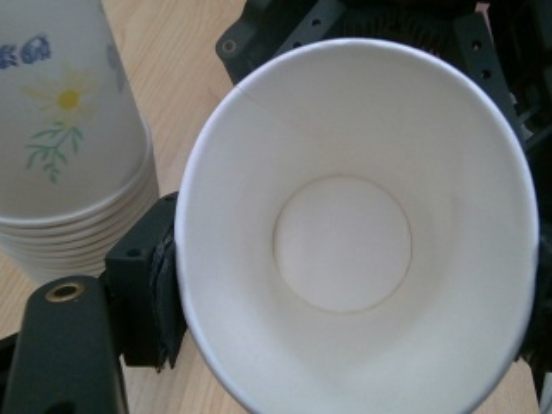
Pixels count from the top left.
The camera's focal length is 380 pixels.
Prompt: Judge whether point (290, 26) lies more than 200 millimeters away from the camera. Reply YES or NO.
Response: NO.

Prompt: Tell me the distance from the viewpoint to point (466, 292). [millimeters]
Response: 79 millimeters.

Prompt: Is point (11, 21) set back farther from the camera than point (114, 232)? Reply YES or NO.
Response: NO.

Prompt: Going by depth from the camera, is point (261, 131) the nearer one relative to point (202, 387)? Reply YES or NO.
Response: YES.

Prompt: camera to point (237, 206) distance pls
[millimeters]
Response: 90 millimeters.

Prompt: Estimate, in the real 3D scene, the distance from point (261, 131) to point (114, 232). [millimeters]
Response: 96 millimeters.

